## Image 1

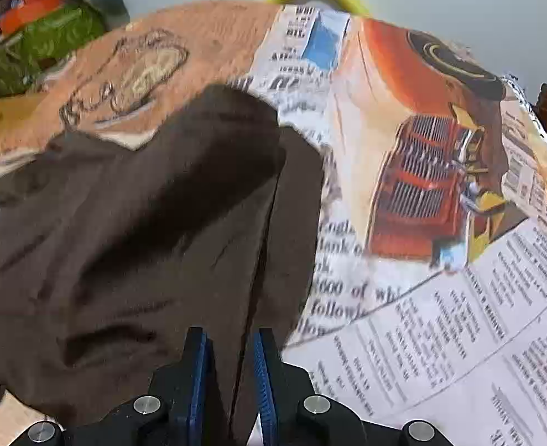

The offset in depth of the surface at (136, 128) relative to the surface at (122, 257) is 21.8 centimetres.
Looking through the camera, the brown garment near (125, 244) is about 13.7 centimetres away.
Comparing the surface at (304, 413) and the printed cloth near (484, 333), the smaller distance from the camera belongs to the surface at (304, 413).
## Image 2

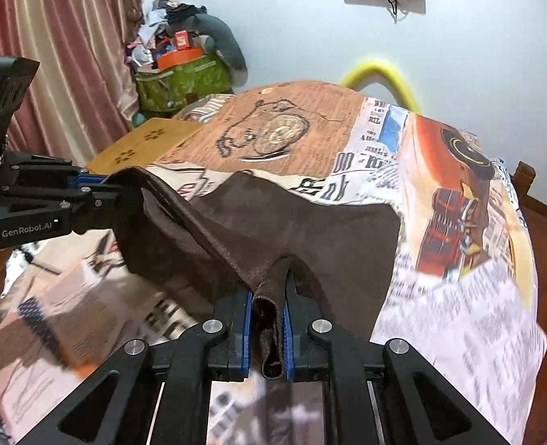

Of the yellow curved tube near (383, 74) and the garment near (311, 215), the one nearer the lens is the garment.
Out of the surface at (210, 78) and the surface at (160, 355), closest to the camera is the surface at (160, 355).
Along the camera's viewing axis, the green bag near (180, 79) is 121.1 centimetres out.
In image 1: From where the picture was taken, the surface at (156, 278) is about 13.9 centimetres away.
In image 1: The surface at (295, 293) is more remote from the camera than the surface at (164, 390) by 6.8 centimetres.
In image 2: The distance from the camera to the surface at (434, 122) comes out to 47.9 centimetres.
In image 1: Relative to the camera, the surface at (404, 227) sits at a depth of 16.5 centimetres.
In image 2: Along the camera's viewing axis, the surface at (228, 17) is 118.4 centimetres out.
